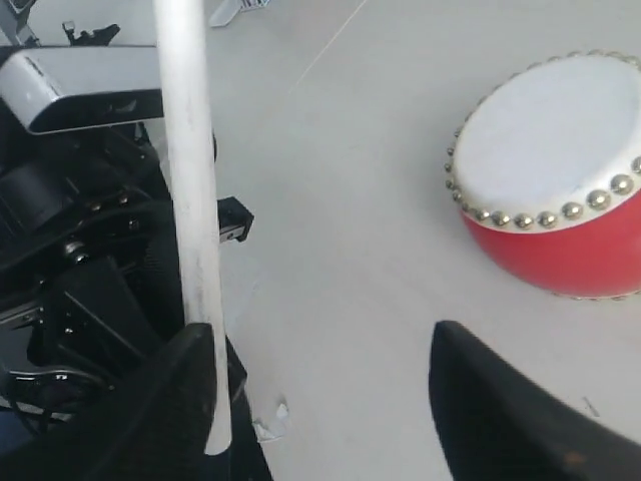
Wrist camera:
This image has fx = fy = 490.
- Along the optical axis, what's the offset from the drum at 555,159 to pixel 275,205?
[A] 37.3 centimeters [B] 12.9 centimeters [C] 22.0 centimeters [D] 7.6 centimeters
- [A]
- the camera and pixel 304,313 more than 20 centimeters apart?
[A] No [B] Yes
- [B]
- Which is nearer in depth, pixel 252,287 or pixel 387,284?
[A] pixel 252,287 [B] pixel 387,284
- [B]
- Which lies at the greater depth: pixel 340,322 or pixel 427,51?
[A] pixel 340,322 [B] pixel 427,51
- [B]
